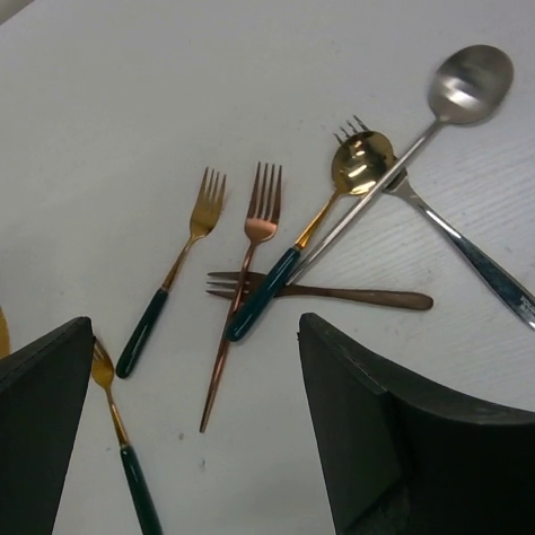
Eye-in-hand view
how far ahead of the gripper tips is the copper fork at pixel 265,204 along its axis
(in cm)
It's 18.5 cm.
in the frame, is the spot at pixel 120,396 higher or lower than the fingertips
In the frame, the spot at pixel 120,396 appears lower than the fingertips.
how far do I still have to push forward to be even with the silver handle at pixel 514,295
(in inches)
Roughly 3.4 in.
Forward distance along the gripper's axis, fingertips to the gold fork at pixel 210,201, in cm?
Looks like 20.2 cm.
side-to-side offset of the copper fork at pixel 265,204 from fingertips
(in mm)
Something like 50 mm right.
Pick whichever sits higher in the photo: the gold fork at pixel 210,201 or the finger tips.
In the photo, the gold fork at pixel 210,201 appears higher than the finger tips.
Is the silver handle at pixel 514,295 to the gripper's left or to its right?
That's right.
